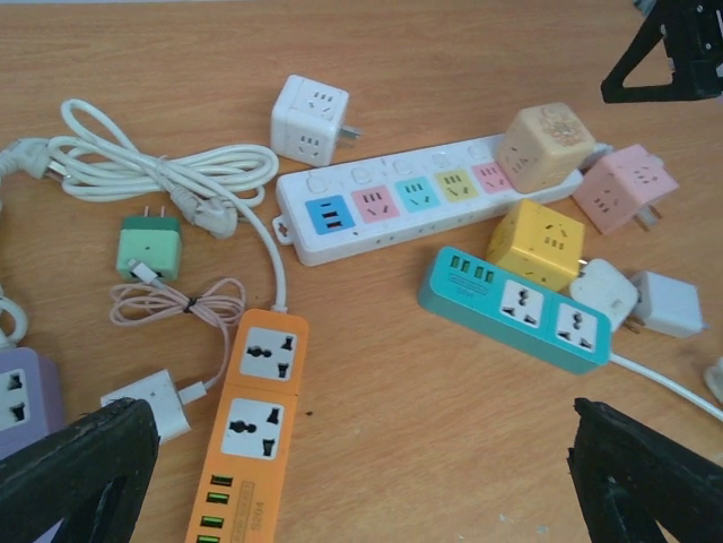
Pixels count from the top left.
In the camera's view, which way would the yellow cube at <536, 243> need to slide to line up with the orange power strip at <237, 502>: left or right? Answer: left
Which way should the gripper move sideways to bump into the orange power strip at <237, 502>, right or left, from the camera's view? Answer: left
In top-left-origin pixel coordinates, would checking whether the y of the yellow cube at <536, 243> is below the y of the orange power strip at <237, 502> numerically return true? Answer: yes
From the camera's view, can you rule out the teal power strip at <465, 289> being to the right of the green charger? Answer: no
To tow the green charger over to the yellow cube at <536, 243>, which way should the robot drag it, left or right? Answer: right
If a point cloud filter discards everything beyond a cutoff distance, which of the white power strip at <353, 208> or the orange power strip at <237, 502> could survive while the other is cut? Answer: the orange power strip
